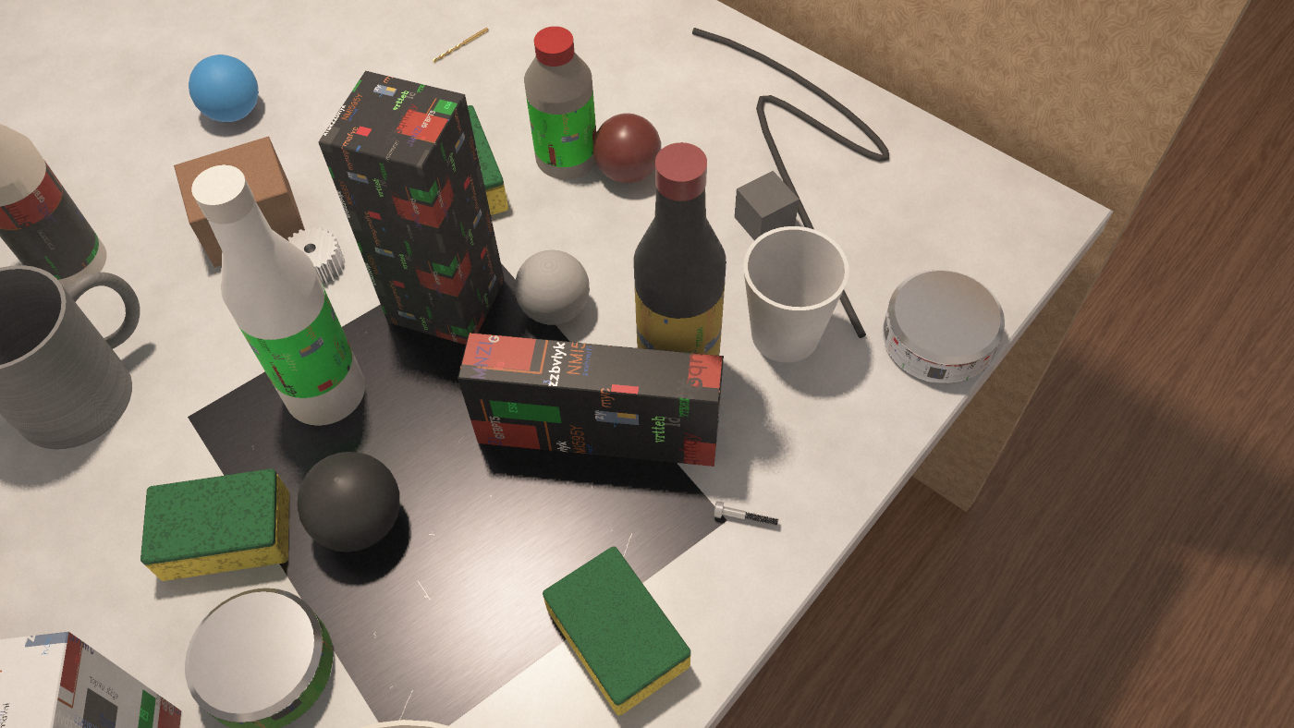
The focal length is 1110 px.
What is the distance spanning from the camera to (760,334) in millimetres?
814

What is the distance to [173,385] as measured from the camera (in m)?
0.833

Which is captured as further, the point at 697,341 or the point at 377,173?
the point at 697,341

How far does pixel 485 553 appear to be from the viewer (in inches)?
29.81

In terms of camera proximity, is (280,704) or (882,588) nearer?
(280,704)

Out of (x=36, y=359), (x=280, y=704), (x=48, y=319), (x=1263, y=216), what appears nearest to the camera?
(x=280, y=704)

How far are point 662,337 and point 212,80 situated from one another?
0.475 meters

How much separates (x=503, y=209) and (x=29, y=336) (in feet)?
1.202

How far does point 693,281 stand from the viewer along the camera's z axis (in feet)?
2.273

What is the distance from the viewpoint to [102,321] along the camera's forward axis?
0.866 metres

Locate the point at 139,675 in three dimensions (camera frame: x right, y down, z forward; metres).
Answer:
(-0.329, 0.202, 0.717)

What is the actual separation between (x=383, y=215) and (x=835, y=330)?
0.347 m

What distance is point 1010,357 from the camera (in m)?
1.164

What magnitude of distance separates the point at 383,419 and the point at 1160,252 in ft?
4.261

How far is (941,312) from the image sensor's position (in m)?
0.814

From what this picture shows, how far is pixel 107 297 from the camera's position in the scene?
878mm

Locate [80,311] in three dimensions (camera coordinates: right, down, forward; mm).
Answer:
(-394, -36, 770)
